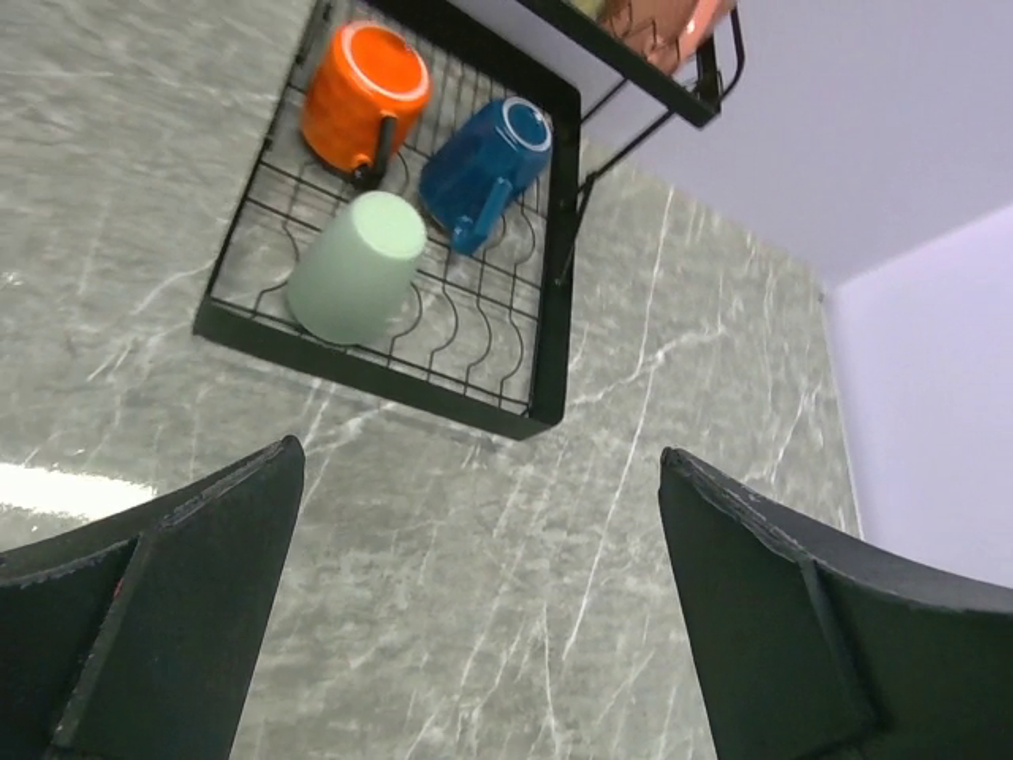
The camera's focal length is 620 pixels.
> the blue cup near (497, 154) broader than 5 cm
A. No
B. Yes
B. Yes
> What does the orange cup near (371, 86) measure lengthwise?
A. 2.4 cm
B. 11.6 cm
C. 5.3 cm
D. 25.4 cm
B. 11.6 cm
> dist the orange cup near (371, 86) to the dish rack near (472, 352)?
A. 23.3 cm
B. 11.1 cm
A. 23.3 cm
> Before I do anything, I need to know how wide the orange cup near (371, 86) is.
A. 80.5 cm
B. 8.2 cm
C. 17.5 cm
D. 37.5 cm
B. 8.2 cm
